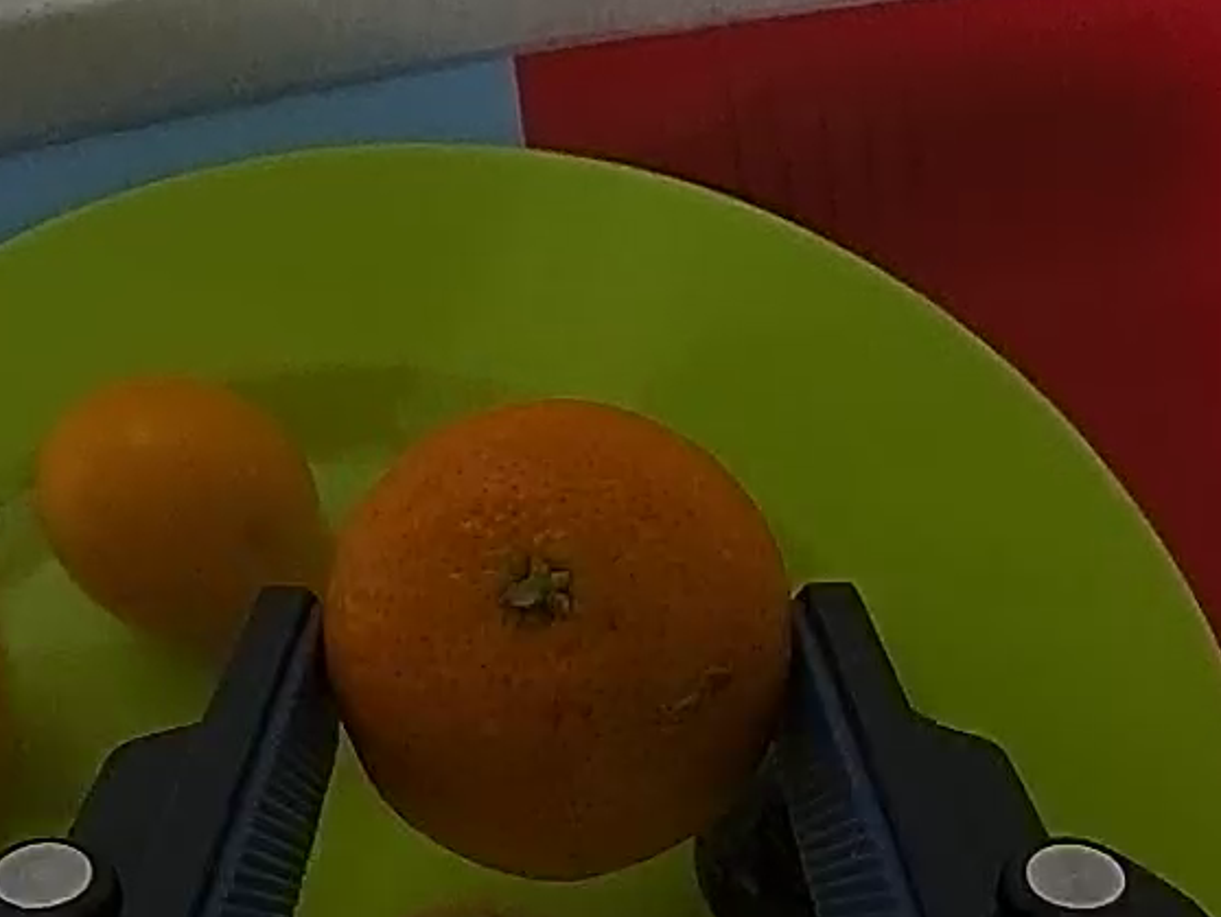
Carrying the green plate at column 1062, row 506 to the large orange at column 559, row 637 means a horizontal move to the left in the frame.
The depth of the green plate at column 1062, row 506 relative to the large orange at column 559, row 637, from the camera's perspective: farther.
